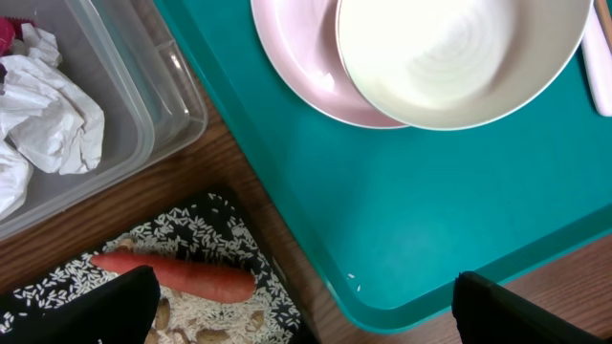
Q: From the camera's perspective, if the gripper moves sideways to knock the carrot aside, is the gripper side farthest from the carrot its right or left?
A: right
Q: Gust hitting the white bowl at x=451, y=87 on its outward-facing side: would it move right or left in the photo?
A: left
